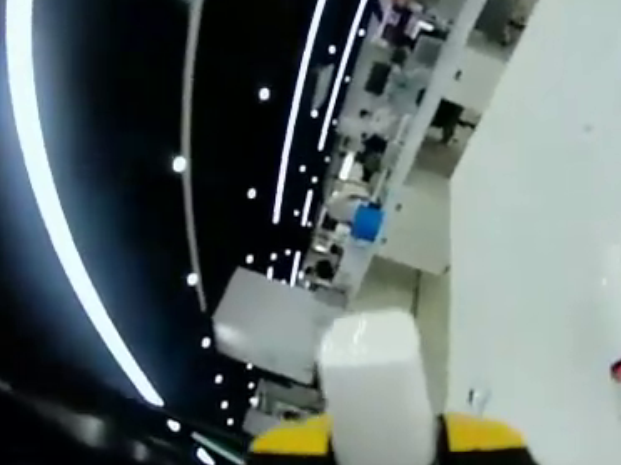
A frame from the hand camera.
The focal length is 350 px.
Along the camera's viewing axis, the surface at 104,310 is 2.2 m out.
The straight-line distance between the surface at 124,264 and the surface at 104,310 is 0.9 m.
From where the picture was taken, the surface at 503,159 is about 0.6 m away.
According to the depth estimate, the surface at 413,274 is 4.0 m from the camera.
